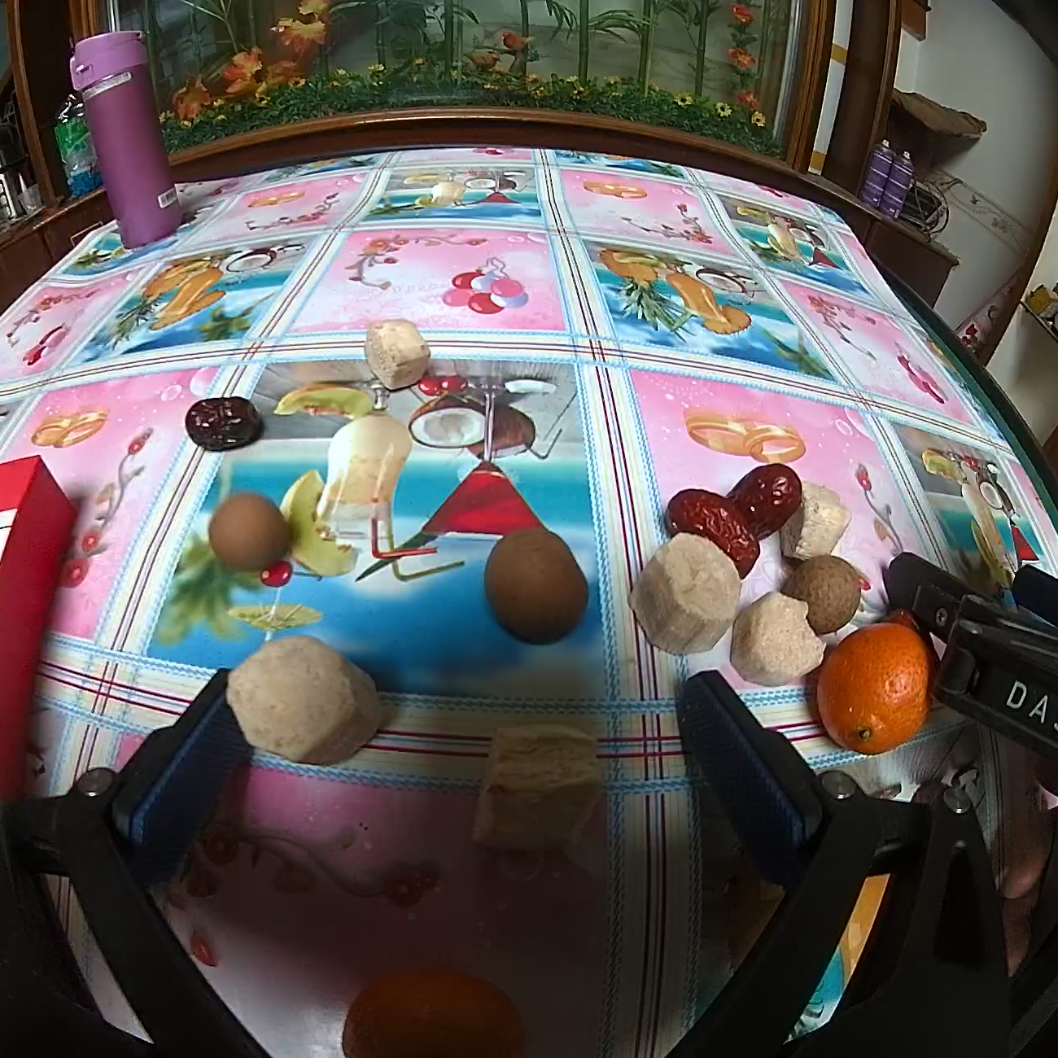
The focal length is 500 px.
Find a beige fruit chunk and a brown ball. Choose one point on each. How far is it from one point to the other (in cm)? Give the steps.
Beige fruit chunk: at (686, 589), depth ~ 10.9 cm
Brown ball: at (537, 592), depth ~ 10.9 cm
Gap in the image plane ~ 3.6 cm
Depth gap = 10.9 - 10.9 = 0.0 cm
Straight-line distance = sqrt(gap in the image plane**2 + depth gap**2) = sqrt(3.6**2 + 0.0**2) = 3.6 cm
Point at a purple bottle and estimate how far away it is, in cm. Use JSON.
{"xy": [130, 192], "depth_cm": 27.6}
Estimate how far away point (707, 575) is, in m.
0.11
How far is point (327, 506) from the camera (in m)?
0.14
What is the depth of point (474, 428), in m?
0.16
